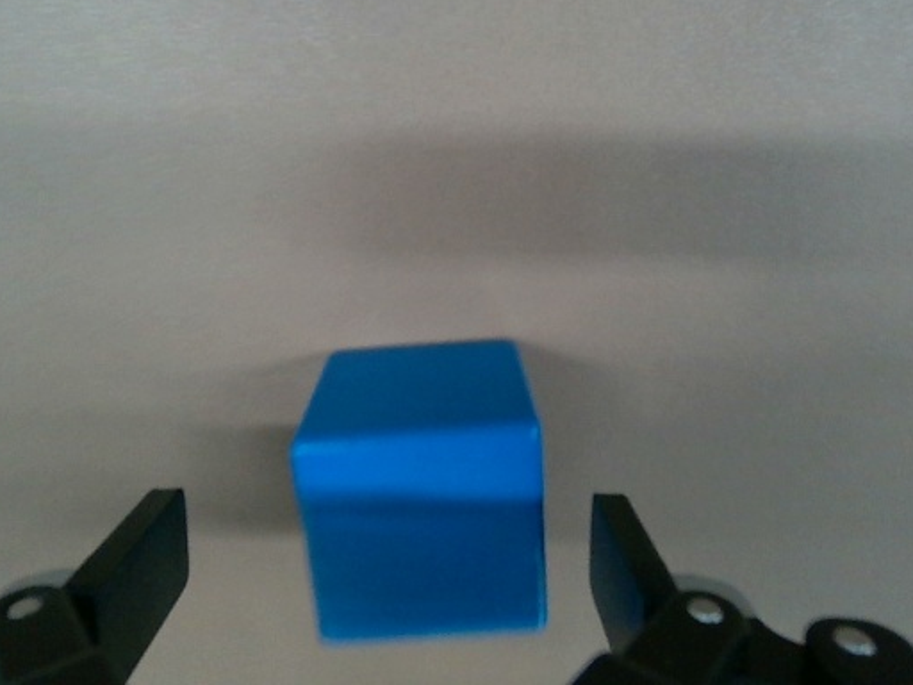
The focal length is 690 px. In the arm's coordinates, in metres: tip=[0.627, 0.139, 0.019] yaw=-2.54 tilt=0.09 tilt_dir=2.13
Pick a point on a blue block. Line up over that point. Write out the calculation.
Blue block: at (423, 507)
Where the gripper would land: (395, 510)
Error right in the picture ≈ 0.007 m
Error up in the picture ≈ 0.016 m
Picture right, in the arm's axes = (cos(yaw), sin(yaw)) = (cos(-2.54), sin(-2.54)) = (-0.824, -0.566)
Picture up, in the arm's axes = (-sin(yaw), cos(yaw)) = (0.566, -0.824)
Move = error right × picture right + error up × picture up = 0.007 × (-0.824, -0.566) + 0.016 × (0.566, -0.824) = (0.003, -0.017) m
Goal = tip + move = (0.627, 0.139) + (0.003, -0.017) = (0.630, 0.122) m
Distance to move = √(0.003² + (-0.017)²) = 0.017 m
Lined up before the move (within 0.02 m)? 0.017 < 0.02, so yes
